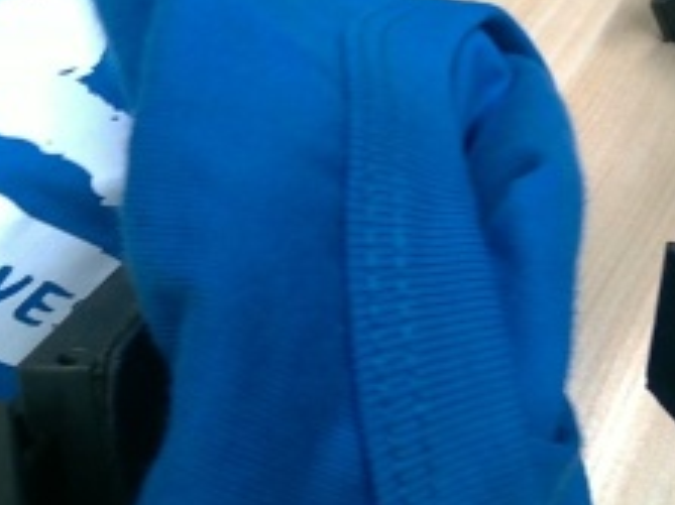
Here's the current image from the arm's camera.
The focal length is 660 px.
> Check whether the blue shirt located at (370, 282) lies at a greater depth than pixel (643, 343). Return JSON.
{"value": false}
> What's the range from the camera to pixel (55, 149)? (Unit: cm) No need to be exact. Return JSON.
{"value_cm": 11}
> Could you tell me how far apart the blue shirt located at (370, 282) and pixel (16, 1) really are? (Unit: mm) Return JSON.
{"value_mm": 97}
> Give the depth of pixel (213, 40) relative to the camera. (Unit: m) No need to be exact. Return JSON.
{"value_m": 0.07}
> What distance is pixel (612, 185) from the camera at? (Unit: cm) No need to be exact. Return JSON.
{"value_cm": 16}
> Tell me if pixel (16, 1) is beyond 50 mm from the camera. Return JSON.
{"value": true}
